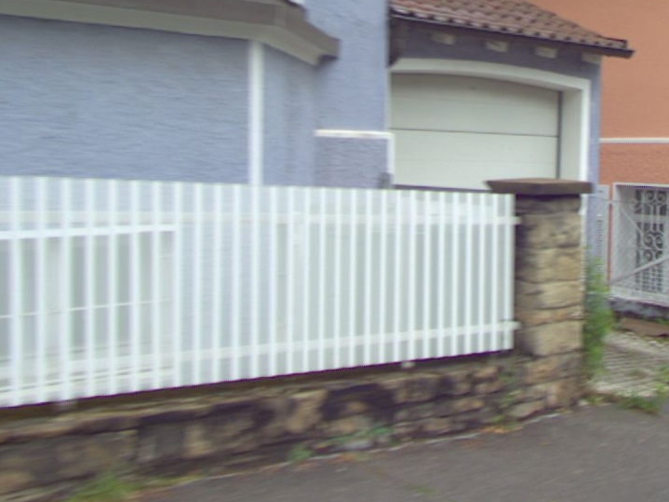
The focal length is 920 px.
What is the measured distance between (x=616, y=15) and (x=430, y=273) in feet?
28.2

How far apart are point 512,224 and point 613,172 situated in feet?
25.1

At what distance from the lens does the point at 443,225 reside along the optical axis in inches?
200

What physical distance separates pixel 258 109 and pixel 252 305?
1.30 m

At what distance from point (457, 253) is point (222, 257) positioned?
1.45 m

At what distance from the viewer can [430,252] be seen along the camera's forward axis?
5.03m

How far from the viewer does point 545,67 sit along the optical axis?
836 cm

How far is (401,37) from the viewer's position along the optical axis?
273 inches

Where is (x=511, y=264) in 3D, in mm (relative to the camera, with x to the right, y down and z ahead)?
(1050, 80, 5394)

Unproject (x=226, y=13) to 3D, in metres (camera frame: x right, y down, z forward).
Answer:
(-0.56, -1.21, 4.89)

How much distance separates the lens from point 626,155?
12.2 m

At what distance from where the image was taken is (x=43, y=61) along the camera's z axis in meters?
4.58

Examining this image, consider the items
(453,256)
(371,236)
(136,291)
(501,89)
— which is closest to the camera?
(136,291)

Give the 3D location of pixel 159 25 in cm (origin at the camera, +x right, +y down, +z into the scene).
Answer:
(-90, -114, 489)

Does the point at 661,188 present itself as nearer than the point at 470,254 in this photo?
No

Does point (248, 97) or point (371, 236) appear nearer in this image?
point (371, 236)

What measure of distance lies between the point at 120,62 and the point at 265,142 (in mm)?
946

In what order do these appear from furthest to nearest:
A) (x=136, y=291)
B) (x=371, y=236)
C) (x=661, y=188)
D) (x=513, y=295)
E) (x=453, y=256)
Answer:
(x=661, y=188) > (x=513, y=295) > (x=453, y=256) > (x=371, y=236) > (x=136, y=291)

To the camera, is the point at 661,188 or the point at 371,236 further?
the point at 661,188

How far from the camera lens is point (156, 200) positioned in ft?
13.6

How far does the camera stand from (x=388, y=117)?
25.5 ft

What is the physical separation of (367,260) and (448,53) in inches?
136

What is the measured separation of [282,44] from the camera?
5721mm
